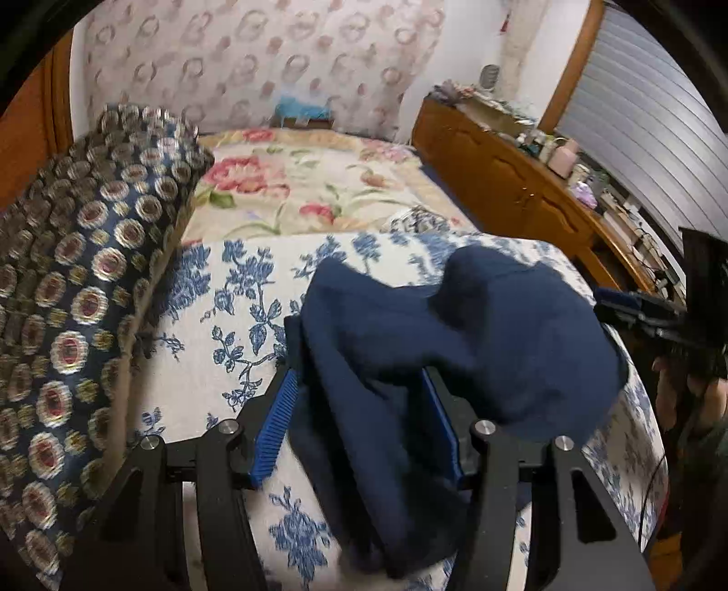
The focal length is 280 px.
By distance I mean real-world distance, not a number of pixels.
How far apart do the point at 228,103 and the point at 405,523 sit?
1.897m

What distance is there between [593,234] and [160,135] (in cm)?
135.1

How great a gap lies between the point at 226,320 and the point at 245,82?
175.0 cm

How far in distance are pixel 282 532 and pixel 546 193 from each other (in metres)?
1.446

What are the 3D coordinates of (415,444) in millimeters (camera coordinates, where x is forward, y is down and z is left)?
(112, 62, -26)

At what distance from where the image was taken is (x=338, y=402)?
117 mm

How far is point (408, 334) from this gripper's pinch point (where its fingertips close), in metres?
0.032

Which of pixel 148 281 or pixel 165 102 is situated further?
pixel 165 102

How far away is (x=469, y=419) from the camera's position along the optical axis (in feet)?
0.263

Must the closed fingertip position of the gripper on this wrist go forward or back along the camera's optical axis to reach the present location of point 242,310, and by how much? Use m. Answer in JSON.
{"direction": "forward", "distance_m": 0.033}

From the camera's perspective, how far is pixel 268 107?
1349 millimetres

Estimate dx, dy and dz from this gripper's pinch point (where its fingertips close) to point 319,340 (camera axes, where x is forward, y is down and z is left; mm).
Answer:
(4, -18, 18)

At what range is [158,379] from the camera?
12.4 centimetres

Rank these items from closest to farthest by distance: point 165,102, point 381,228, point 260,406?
point 260,406, point 381,228, point 165,102

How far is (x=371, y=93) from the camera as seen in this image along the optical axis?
4.743ft

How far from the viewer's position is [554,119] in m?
1.123

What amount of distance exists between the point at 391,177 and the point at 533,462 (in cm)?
102.9

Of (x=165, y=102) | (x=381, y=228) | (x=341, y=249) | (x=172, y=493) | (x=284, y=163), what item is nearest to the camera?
(x=172, y=493)

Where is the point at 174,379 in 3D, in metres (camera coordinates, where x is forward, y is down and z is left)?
(0.127, 0.041, 0.101)

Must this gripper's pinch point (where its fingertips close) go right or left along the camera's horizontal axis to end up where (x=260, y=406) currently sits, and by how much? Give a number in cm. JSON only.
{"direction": "left", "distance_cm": 3.2}

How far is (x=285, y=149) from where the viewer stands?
0.904 m

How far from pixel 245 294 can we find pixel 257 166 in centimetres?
79.9

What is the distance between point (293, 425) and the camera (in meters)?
0.128

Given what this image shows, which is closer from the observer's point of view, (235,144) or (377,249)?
(377,249)

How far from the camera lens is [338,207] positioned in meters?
0.733

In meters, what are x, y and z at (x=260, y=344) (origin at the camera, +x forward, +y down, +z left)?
(0.154, 0.023, 0.055)

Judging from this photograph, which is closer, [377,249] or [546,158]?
[377,249]
